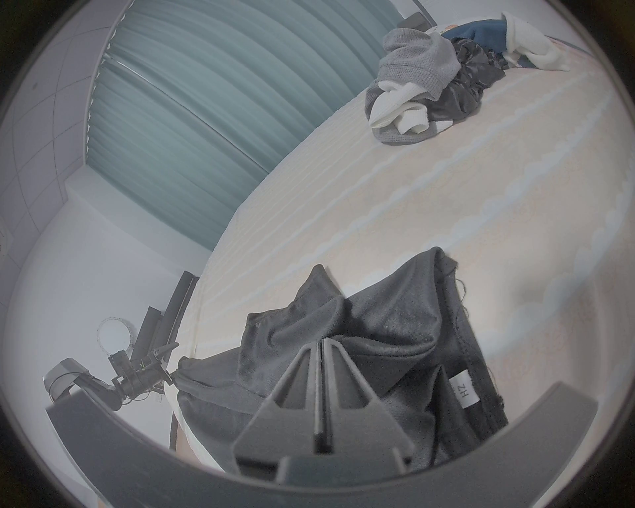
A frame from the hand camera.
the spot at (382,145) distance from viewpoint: 250 mm
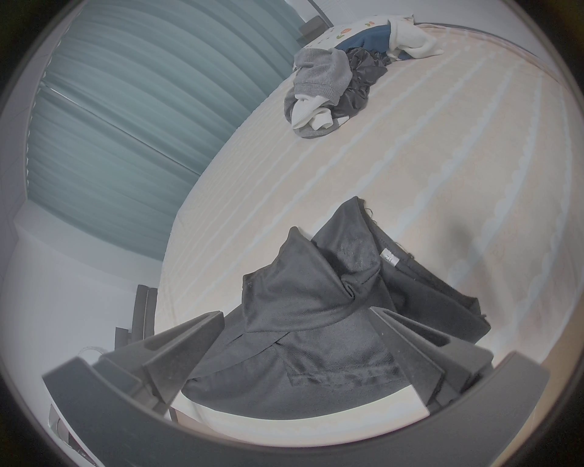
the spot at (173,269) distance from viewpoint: 686 mm
